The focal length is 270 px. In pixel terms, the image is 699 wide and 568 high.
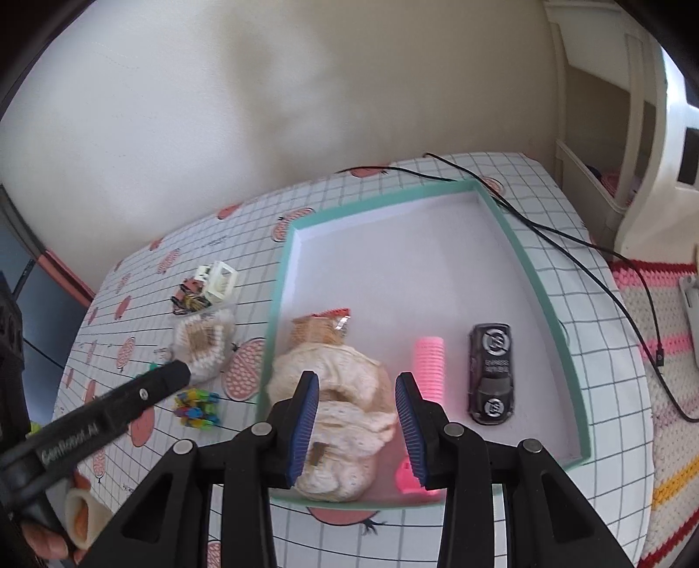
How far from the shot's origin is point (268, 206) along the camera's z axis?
41.6 cm

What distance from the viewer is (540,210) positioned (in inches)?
9.48

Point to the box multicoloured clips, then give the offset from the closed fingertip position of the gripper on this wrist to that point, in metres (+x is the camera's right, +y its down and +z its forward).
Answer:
(197, 409), offset (-0.146, 0.056, 0.075)

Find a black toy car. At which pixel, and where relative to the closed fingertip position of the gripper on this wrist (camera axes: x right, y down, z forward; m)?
(492,372), offset (0.085, 0.004, 0.020)

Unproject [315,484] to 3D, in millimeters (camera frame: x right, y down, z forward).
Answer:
(-25, 112, 143)

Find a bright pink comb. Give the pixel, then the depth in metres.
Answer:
[428,358], 0.172 metres

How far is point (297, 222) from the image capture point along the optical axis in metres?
0.306

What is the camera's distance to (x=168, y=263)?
1.482 feet

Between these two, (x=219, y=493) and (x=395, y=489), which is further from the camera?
(x=219, y=493)

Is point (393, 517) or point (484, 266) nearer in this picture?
point (393, 517)

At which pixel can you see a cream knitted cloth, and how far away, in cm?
(350, 389), 16.9 cm

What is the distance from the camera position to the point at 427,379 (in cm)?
16.5

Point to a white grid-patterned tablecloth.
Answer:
(612,350)

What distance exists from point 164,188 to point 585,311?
81.9 cm

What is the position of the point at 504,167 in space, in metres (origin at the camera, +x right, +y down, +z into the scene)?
(0.214, -0.200, 0.300)

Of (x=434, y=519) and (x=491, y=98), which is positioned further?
(x=491, y=98)

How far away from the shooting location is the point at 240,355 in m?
0.258

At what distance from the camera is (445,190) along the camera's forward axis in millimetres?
271

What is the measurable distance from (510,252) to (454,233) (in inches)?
2.54

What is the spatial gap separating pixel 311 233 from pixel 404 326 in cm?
17.3

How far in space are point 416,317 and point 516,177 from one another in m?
0.256

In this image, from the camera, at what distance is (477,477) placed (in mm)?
53
